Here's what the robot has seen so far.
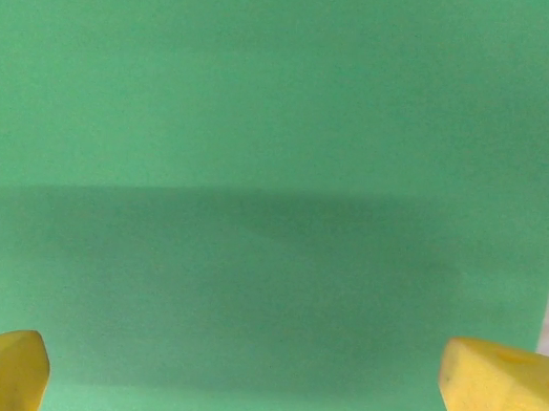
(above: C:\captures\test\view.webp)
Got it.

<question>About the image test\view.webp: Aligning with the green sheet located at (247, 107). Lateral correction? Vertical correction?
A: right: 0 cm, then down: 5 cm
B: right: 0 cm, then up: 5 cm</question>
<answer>B</answer>
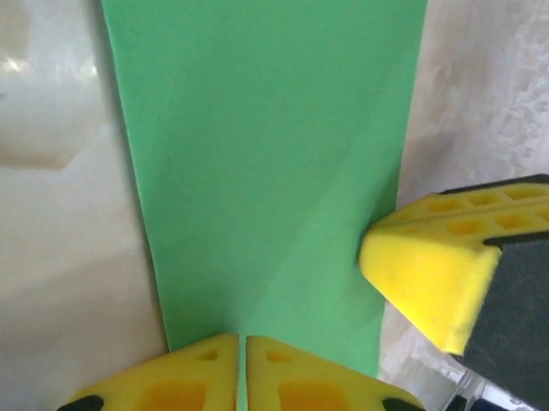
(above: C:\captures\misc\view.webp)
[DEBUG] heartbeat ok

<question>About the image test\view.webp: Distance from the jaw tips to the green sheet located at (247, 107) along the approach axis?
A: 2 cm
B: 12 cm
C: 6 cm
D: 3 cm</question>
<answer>D</answer>
